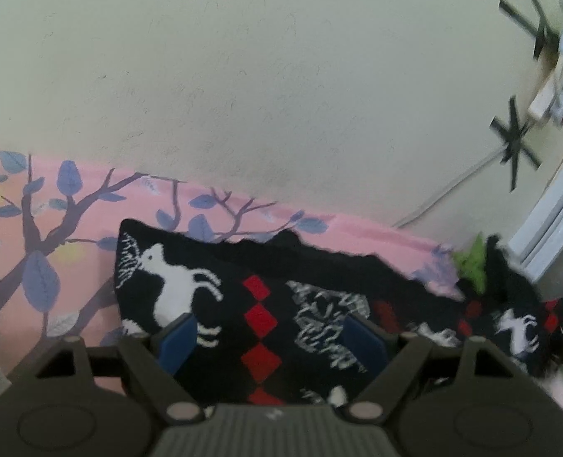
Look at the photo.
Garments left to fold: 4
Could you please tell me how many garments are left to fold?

4 garments

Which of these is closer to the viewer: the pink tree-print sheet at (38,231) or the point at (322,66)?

Looks like the pink tree-print sheet at (38,231).

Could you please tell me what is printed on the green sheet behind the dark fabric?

The sheet behind the dark fabric is actually pink rather than green, and it is printed with branches and leaves.

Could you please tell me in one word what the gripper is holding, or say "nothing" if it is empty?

Nothing

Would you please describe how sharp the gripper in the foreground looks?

The gripper in the foreground looks somewhat soft and out of focus.

